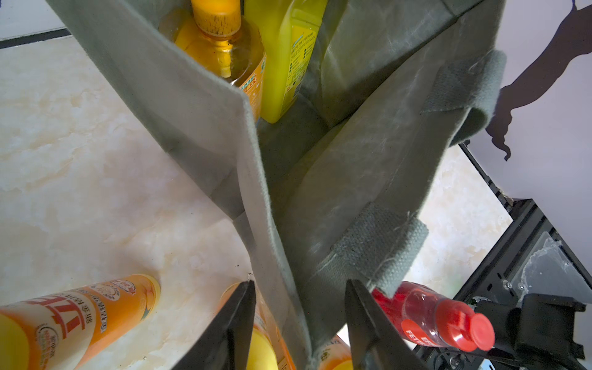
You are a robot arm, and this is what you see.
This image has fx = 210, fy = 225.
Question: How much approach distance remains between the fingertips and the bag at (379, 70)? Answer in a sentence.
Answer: The forward offset of the bag at (379, 70) from the gripper's fingertips along the tool axis is 18.8cm.

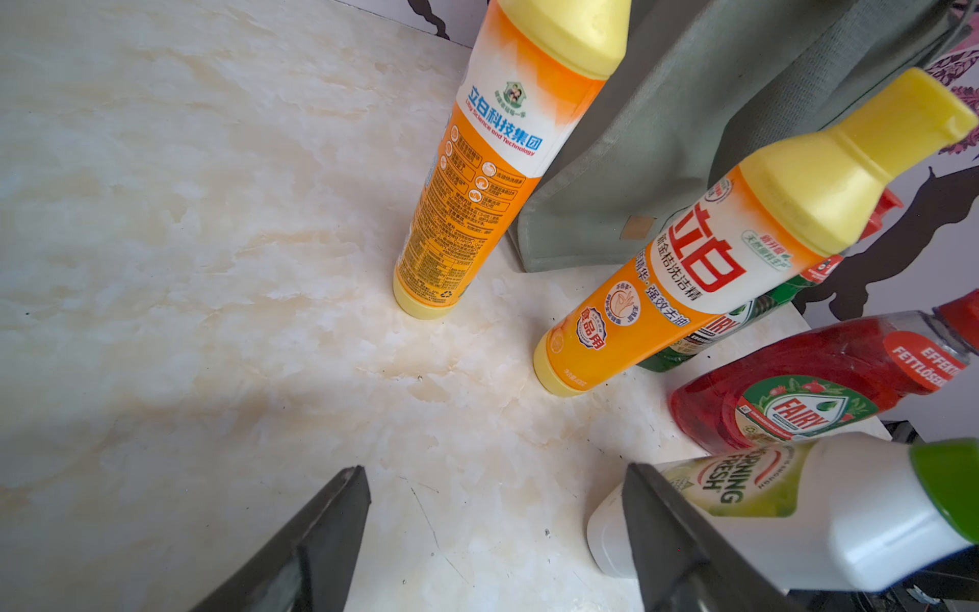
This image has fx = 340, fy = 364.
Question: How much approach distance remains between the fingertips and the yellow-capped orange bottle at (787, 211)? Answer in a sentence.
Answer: The forward offset of the yellow-capped orange bottle at (787, 211) from the gripper's fingertips along the tool axis is 7.2cm.

